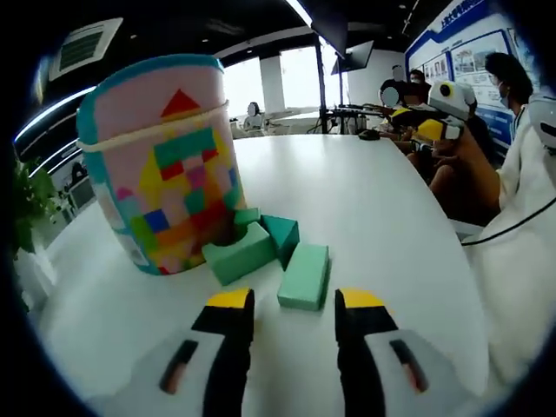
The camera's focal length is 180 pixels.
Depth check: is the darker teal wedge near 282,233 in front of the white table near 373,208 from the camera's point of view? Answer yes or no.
yes
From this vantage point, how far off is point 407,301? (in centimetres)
Maybe 11.3 centimetres.
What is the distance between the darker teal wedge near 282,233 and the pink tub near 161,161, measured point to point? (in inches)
About 4.7 inches, straight-line.
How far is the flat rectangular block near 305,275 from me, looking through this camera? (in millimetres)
135 millimetres or so.
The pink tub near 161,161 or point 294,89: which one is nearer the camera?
The pink tub near 161,161, by the look of it.
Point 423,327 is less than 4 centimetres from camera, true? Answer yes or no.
no
